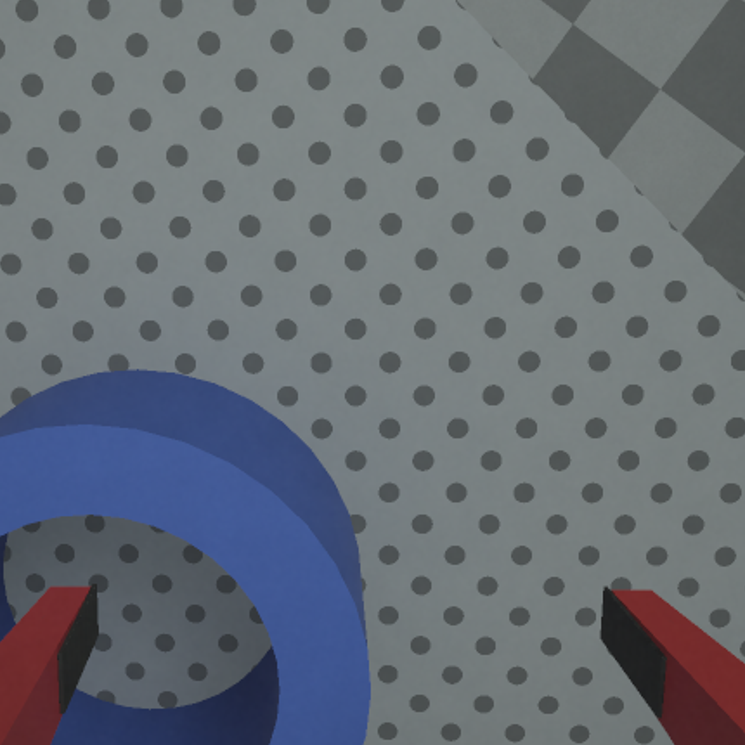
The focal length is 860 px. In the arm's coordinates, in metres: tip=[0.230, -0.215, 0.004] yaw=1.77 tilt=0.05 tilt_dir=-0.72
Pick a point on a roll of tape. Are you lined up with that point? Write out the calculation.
Roll of tape: at (142, 472)
Where the gripper would land: (339, 438)
Error right in the picture: about -0.040 m
Error up in the picture: about 0.008 m (as if seen from straight overhead; perspective puts the point's pixel below the landing spot)
Picture right, in the arm's axes = (cos(yaw), sin(yaw)) = (cos(1.77), sin(1.77)) = (-0.198, 0.980)
Picture up, in the arm's axes = (-sin(yaw), cos(yaw)) = (-0.980, -0.198)
Move = error right * picture right + error up * picture up = -0.040 * (-0.198, 0.980) + 0.008 * (-0.980, -0.198) = (0.000, -0.041) m
Goal = tip + move = (0.230, -0.215) + (0.000, -0.041) = (0.230, -0.256) m
Length of the move = sqrt(0.000^2 + (-0.041)^2) = 0.041 m
Lined up (within 0.02 m)? 0.041 >= 0.02, so no
